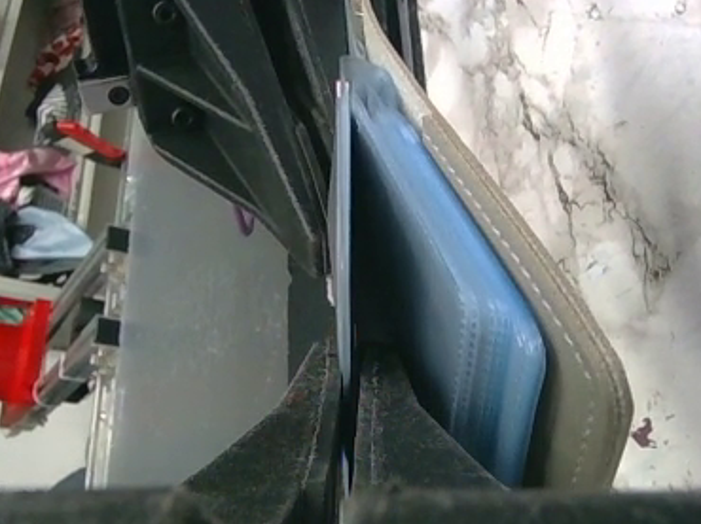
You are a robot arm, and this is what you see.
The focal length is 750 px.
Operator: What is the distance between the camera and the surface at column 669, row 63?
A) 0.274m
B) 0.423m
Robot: A
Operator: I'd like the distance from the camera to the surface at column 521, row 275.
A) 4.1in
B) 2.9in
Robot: A
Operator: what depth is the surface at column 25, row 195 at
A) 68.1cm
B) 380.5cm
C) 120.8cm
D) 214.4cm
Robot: D
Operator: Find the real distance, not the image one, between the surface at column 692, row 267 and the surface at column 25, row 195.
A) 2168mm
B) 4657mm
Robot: A
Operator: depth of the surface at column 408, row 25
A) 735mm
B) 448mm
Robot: B
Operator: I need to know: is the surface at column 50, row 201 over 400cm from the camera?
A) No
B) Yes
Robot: A
